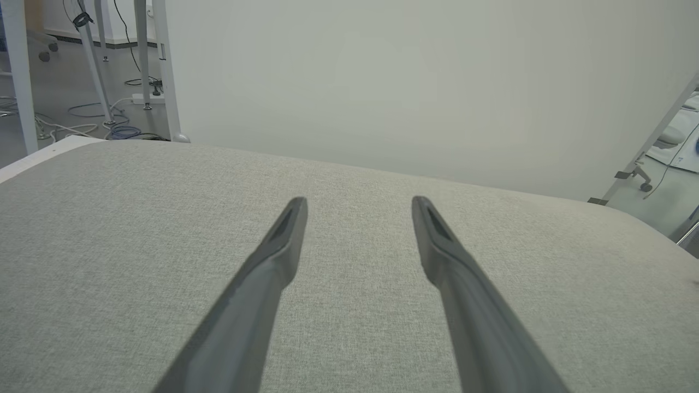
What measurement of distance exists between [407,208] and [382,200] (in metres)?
0.035

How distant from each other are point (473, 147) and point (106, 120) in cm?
155.9

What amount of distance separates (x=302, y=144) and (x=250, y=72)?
8.02 inches

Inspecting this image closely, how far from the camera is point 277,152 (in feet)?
2.322

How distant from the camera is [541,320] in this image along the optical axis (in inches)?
9.57

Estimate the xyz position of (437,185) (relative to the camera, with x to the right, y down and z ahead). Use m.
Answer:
(0.150, -0.004, 0.452)

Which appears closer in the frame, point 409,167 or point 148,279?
point 148,279

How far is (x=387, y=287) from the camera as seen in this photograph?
24.3cm

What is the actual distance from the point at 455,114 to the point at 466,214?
343 millimetres

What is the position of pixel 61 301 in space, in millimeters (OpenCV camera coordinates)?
(-213, 85, 184)

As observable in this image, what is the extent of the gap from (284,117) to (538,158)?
0.663m

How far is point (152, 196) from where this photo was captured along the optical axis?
295 mm

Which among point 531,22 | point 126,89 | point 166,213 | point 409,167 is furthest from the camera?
point 126,89

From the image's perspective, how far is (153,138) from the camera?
3.528 feet

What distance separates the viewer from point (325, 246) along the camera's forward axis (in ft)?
0.895

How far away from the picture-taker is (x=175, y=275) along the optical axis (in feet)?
0.717

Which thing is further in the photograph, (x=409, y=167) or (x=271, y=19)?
(x=409, y=167)

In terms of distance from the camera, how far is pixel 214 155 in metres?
0.408

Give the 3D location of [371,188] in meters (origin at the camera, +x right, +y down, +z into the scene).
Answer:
(0.033, 0.001, 0.394)

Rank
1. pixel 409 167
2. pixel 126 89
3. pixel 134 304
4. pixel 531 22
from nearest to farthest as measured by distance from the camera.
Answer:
pixel 134 304 < pixel 531 22 < pixel 409 167 < pixel 126 89

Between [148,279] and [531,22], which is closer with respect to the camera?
[148,279]

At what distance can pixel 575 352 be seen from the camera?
0.221 m

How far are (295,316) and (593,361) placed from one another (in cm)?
26.1
